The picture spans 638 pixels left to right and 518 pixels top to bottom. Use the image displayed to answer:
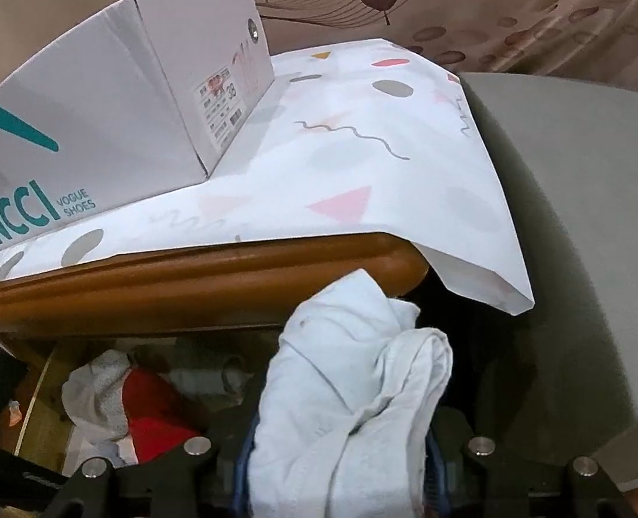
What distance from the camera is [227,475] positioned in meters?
0.07

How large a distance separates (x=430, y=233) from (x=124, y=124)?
167 millimetres

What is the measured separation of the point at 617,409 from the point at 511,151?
0.604ft

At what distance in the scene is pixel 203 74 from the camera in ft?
0.63

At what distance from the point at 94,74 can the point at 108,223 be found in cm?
8.8

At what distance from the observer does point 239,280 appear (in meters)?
0.14

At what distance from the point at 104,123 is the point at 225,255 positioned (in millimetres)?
114

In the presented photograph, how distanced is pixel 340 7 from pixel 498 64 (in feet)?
0.70

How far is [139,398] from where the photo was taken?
0.962 feet

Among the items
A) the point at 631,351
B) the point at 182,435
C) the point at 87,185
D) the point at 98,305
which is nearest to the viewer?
the point at 631,351

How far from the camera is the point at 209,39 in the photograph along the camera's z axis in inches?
7.91

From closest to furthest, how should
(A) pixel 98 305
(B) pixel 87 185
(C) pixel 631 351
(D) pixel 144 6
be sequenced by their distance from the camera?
1. (C) pixel 631 351
2. (D) pixel 144 6
3. (A) pixel 98 305
4. (B) pixel 87 185

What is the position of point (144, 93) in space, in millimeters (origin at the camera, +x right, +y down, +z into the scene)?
(-91, -86, 156)

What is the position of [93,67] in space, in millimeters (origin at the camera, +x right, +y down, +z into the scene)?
(-117, -100, 140)

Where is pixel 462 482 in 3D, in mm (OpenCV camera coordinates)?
(31, 49, 64)

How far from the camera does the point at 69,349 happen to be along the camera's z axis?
373 millimetres

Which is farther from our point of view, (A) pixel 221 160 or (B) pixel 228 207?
(A) pixel 221 160

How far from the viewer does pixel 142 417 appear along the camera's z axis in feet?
0.90

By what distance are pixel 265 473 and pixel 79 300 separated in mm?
154

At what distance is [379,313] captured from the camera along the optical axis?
11.3 centimetres

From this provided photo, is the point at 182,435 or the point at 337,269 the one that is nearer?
the point at 337,269

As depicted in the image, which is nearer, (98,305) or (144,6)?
(144,6)

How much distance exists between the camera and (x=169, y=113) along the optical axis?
0.17 meters
